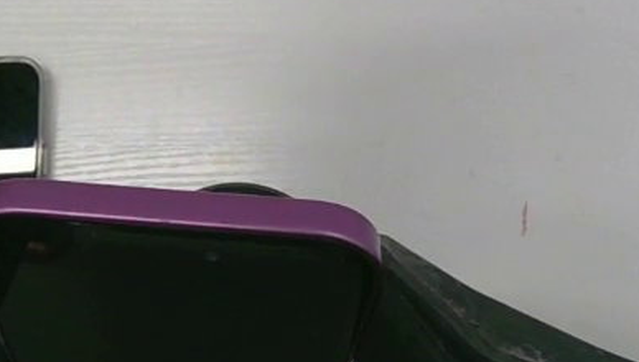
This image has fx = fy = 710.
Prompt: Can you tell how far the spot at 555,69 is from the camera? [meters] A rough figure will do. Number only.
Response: 0.40

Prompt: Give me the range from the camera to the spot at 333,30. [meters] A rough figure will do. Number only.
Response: 0.39

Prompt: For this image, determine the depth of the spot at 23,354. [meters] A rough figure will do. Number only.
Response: 0.14

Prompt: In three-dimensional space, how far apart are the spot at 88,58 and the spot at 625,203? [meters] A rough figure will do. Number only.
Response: 0.29

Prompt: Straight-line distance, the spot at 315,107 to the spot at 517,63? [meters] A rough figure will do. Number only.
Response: 0.11

